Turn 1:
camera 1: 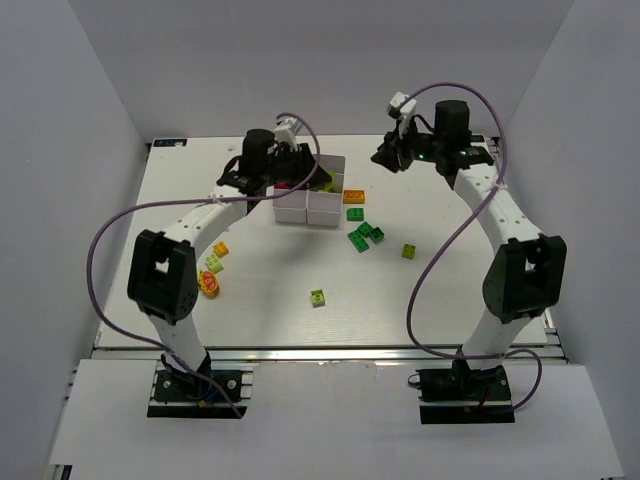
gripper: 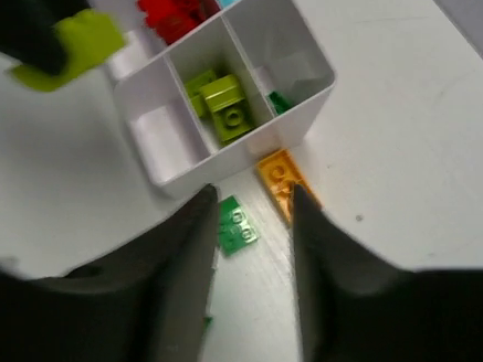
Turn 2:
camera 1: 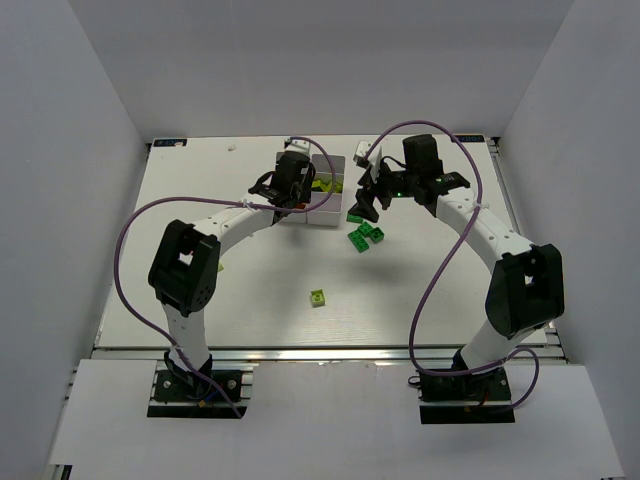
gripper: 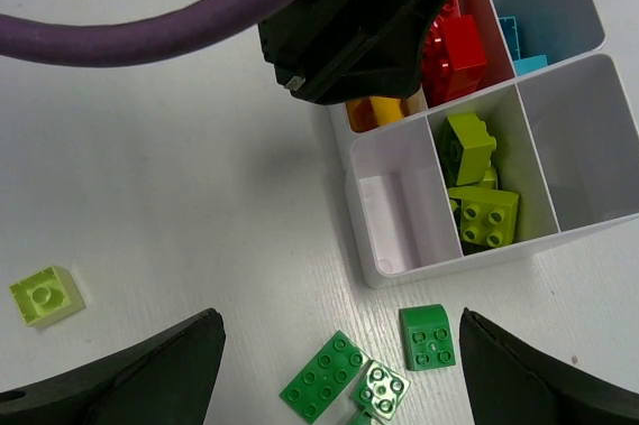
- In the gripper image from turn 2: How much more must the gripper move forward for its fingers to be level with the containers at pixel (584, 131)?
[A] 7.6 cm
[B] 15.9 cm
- B
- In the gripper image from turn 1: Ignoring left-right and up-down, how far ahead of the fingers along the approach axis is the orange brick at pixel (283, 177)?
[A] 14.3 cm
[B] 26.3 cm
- A
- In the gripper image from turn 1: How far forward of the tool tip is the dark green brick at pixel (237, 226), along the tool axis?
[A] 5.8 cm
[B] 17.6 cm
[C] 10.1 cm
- C
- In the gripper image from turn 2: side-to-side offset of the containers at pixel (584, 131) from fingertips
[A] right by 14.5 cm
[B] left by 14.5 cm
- A
